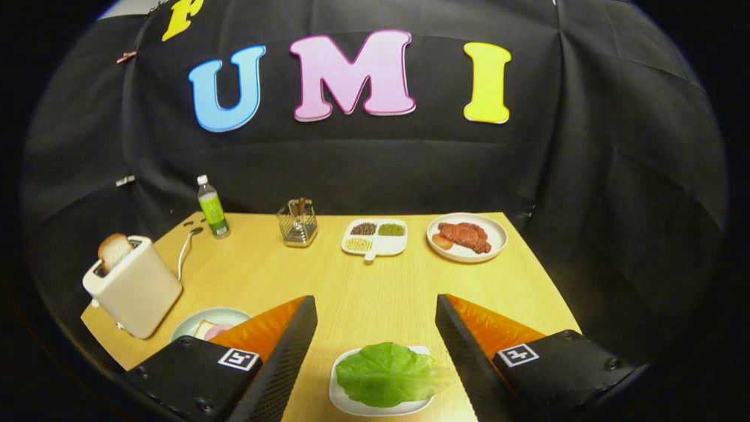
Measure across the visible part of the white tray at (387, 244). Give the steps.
Actual size: about 16.1 cm
Edges: (341, 240), (407, 240)
Size in pixels = 407 - 341 = 66 px
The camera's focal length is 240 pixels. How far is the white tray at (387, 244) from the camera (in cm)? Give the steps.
Depth = focal length * actual size / size in pixels = 240 * 16.1 / 66 = 58.5 cm
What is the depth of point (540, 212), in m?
0.775
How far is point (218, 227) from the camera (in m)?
0.629
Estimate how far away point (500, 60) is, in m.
0.563
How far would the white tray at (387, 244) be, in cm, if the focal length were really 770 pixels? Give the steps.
Depth = focal length * actual size / size in pixels = 770 * 16.1 / 66 = 187.8 cm
